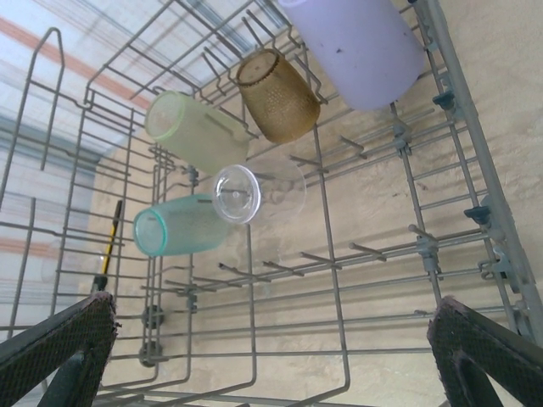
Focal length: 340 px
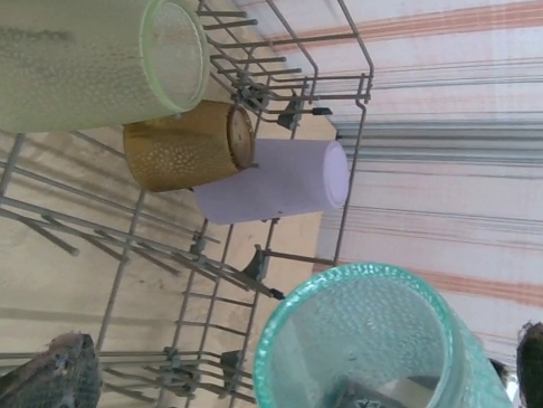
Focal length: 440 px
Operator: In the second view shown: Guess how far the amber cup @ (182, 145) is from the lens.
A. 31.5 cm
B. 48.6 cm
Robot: A. 31.5 cm
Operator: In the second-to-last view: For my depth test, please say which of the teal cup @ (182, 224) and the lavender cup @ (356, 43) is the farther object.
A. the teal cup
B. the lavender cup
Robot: A. the teal cup
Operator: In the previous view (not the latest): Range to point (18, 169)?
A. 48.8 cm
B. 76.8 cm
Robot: B. 76.8 cm
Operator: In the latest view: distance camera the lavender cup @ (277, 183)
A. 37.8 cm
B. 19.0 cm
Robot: A. 37.8 cm
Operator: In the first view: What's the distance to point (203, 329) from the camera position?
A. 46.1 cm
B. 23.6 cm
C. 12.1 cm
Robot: A. 46.1 cm
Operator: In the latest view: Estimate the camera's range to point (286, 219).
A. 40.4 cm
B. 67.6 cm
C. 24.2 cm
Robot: B. 67.6 cm
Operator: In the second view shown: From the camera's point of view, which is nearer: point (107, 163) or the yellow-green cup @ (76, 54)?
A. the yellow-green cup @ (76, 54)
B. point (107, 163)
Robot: A. the yellow-green cup @ (76, 54)
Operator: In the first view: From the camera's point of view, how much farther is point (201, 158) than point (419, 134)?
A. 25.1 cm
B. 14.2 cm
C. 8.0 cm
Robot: C. 8.0 cm
